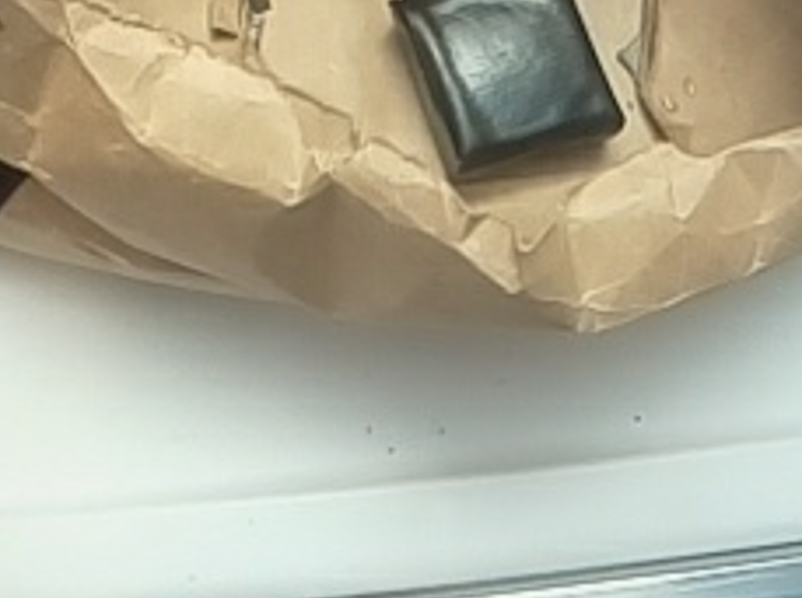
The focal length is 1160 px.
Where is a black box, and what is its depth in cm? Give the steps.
Pixel: (502, 64)
Opposite edges: (421, 93), (587, 38)
Size in pixels = sqrt((587 - 421)^2 + (93 - 38)^2) = 175 px
Physical size ≈ 4.2 cm
Distance = focal length * physical size / size in pixels = 1160 * 4.2 / 175 = 27.8 cm
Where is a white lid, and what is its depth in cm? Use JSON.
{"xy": [397, 424], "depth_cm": 28.9}
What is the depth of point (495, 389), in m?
0.290
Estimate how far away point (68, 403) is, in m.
0.293
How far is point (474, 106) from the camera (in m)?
0.275
